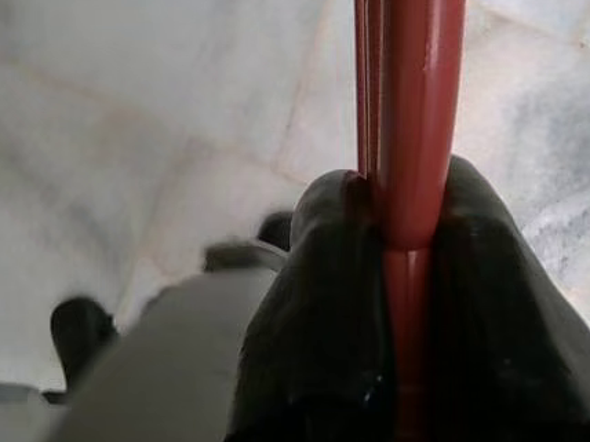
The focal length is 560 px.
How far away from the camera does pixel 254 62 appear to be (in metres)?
0.61

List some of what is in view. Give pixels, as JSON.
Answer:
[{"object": "red plastic hanger", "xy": [412, 70]}]

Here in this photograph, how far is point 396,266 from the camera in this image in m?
0.07

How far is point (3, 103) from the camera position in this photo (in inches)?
24.68

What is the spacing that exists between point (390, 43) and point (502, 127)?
1.947ft

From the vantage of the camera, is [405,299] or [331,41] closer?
[405,299]

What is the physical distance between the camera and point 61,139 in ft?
2.06

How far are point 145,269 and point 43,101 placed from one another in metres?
0.22

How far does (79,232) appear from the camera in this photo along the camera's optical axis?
2.075 ft

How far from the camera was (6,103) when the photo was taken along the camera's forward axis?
627 millimetres

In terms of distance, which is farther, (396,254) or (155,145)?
(155,145)

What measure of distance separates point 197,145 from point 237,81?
8.3 centimetres

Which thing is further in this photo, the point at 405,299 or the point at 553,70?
the point at 553,70

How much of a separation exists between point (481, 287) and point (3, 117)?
67.6cm

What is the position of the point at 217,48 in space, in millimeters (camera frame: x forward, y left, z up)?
(612, 86, 190)

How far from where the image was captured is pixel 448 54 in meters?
0.06

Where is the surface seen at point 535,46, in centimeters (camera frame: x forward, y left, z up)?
(60.0, -26.6, 19.4)

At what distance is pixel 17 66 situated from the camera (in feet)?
2.05
